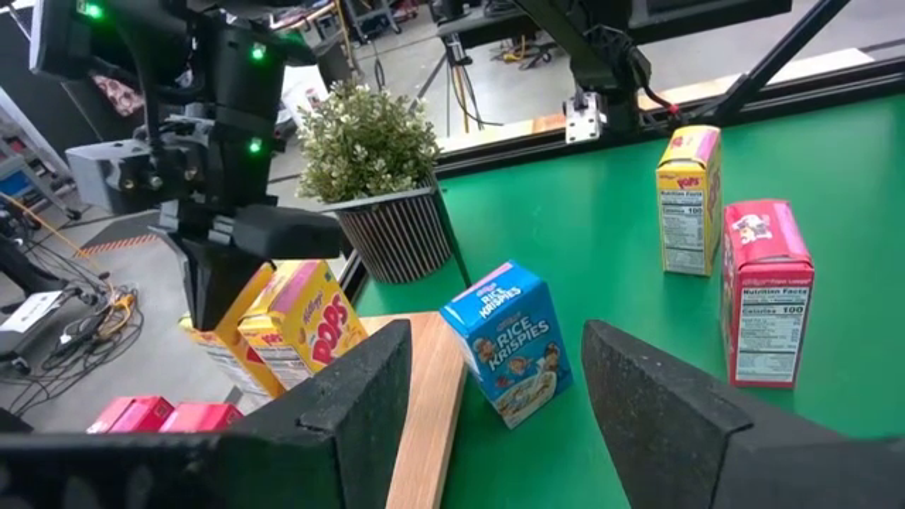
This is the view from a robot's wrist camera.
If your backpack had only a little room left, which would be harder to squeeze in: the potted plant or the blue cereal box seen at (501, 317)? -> The potted plant
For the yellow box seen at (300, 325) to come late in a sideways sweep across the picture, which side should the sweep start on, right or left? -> Right
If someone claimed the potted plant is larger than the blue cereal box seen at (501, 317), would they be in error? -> No
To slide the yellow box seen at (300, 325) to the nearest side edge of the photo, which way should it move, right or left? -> Left
